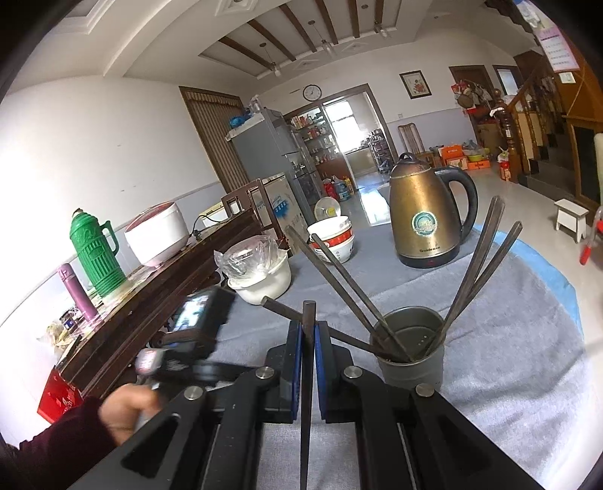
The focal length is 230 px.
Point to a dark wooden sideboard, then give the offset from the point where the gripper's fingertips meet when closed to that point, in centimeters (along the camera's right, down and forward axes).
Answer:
[158, 297], offset (-40.1, 4.9, 41.0)

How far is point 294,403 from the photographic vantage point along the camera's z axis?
68mm

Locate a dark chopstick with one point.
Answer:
(308, 362)

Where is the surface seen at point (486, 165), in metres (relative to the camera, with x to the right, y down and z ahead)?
(3.099, -1.721, 2.763)

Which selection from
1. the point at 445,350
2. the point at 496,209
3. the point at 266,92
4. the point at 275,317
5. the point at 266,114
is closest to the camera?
the point at 496,209

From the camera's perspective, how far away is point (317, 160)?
4.26 meters

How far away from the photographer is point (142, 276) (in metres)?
0.69

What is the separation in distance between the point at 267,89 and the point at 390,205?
4.65 m

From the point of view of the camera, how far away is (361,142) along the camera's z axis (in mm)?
4085

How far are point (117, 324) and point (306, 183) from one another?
3.15m

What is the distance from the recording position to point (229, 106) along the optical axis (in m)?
2.89

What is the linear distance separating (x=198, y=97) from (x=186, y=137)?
86.7 centimetres

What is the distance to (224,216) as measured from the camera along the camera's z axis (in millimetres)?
1793

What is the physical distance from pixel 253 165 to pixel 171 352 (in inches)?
121.33

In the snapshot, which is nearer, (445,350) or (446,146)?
(445,350)

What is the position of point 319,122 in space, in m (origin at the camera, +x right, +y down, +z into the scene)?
(0.284, -2.843, 3.948)

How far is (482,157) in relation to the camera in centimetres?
280.3

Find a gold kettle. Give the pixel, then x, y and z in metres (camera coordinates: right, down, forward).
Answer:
[426,215], at (0.235, -0.099, 0.398)

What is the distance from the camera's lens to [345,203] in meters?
3.94

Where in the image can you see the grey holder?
(413, 350)

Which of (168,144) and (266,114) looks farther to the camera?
(266,114)
